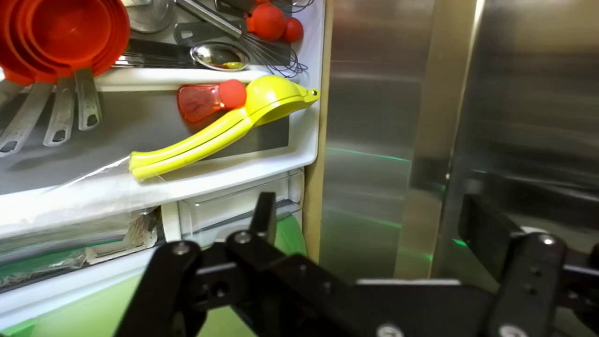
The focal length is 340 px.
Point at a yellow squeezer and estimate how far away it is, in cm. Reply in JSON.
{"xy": [277, 97], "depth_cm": 39.6}
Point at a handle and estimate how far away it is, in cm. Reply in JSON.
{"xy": [13, 137], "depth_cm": 27.3}
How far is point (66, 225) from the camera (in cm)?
29.8
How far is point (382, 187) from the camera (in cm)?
48.6
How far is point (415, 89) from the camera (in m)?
0.450
